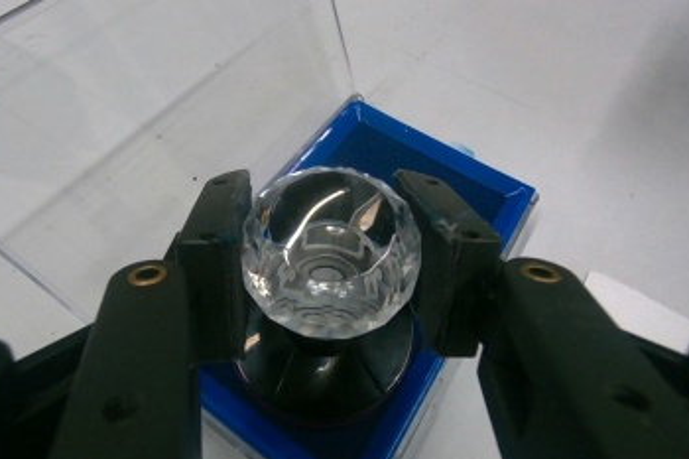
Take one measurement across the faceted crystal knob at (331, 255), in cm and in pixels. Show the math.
Real size ≈ 3.8 cm
Edges: (331, 168), (331, 337)
Apparent size = 337 - 168 = 169 px
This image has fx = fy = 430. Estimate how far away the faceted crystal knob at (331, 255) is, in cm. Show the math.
Depth = focal length * real size / apparent size = 430 * 3.8 / 169 = 9.7 cm
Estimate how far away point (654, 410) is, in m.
0.050
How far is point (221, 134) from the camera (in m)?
0.194
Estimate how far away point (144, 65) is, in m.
0.215
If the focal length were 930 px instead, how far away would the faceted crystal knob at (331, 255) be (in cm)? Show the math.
Depth = focal length * real size / apparent size = 930 * 3.8 / 169 = 20.9 cm
